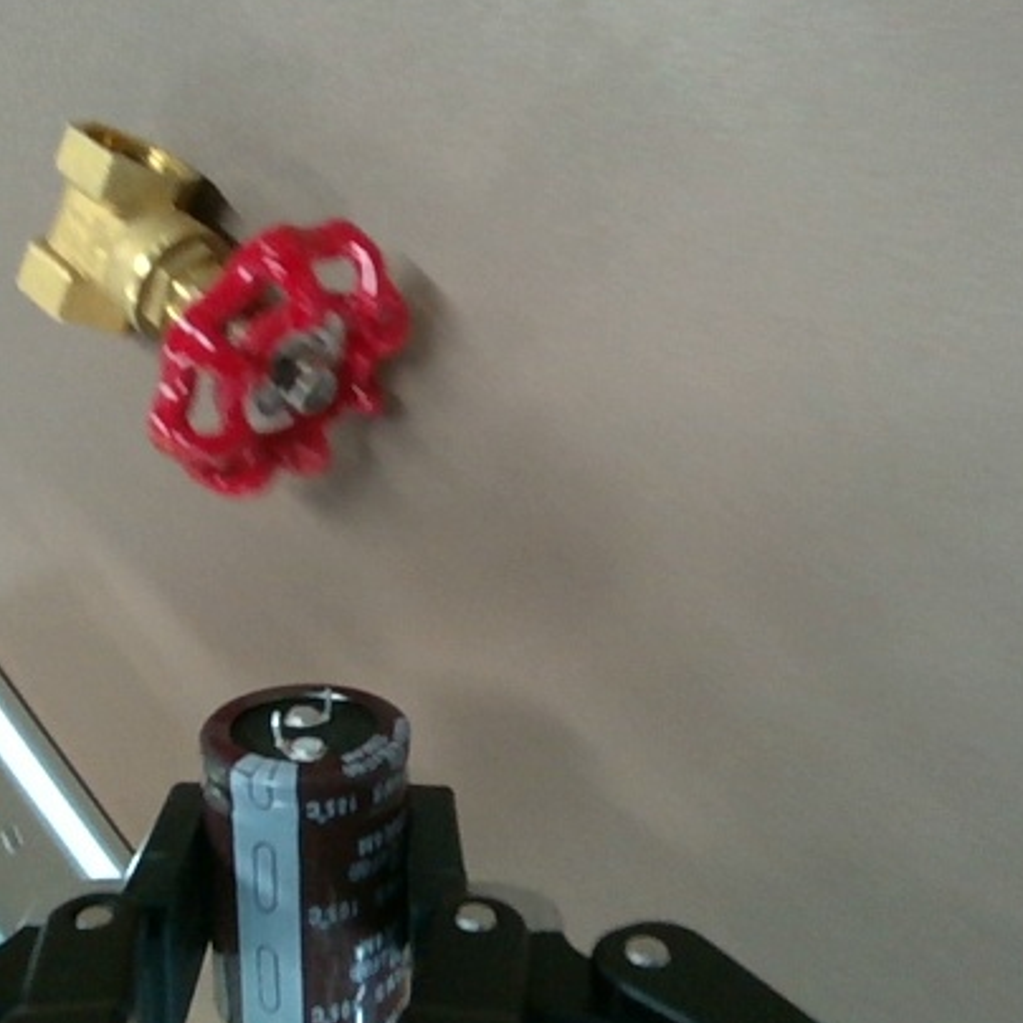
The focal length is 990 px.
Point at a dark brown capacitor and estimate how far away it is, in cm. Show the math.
Pixel: (305, 864)
Edges: (217, 874), (405, 872)
Apparent size = √((405 − 217)² + (874 − 872)²) = 188 px
True size ≈ 2.6 cm
Distance from the camera = focal length × true size ÷ apparent size = 990 × 2.6 ÷ 188 = 13.7 cm
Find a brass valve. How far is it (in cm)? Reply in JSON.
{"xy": [226, 332], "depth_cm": 15.2}
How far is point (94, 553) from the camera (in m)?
0.229
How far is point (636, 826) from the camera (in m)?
0.197
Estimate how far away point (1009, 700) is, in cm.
16.6
